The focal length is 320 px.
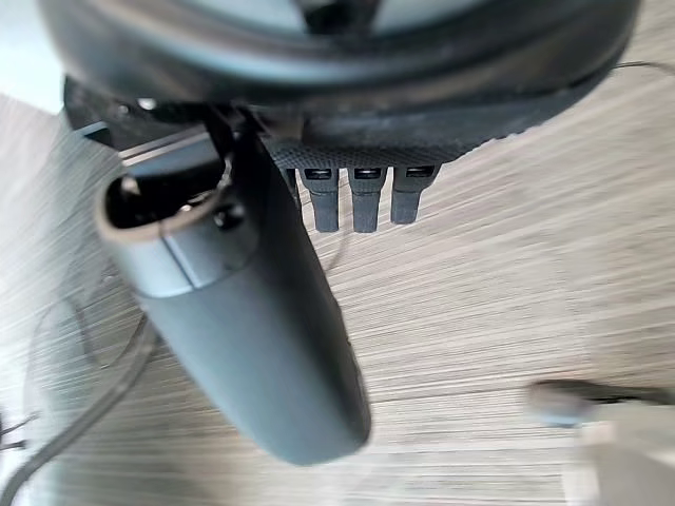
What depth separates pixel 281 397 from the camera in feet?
0.23

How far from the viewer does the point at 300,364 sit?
6.7 cm

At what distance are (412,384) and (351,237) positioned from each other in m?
0.34

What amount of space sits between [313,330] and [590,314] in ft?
1.94

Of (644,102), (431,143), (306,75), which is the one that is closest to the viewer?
(306,75)

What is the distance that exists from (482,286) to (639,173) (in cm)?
29.2

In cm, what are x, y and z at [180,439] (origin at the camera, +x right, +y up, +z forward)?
(-48.1, -54.7, 95.1)

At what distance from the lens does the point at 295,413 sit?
7.2 centimetres

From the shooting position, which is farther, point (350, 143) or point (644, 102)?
point (644, 102)

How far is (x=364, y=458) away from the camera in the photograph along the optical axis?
66.2 centimetres

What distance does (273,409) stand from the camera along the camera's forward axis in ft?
0.23

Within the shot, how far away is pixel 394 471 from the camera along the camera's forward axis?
24.69 inches

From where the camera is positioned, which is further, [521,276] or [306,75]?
[521,276]

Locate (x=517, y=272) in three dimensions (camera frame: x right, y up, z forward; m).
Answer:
(0.309, -0.028, 0.557)

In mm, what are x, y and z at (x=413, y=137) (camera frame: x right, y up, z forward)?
(14, 23, 62)

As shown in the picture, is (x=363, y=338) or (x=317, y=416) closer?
(x=317, y=416)

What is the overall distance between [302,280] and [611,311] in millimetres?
602

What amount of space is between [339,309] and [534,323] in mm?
564

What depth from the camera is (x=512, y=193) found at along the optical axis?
0.58m

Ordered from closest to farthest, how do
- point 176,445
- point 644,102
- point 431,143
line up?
point 431,143 < point 644,102 < point 176,445

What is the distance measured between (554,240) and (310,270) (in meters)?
0.59

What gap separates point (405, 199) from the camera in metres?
0.15

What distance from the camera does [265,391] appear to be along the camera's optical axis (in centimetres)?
6.7
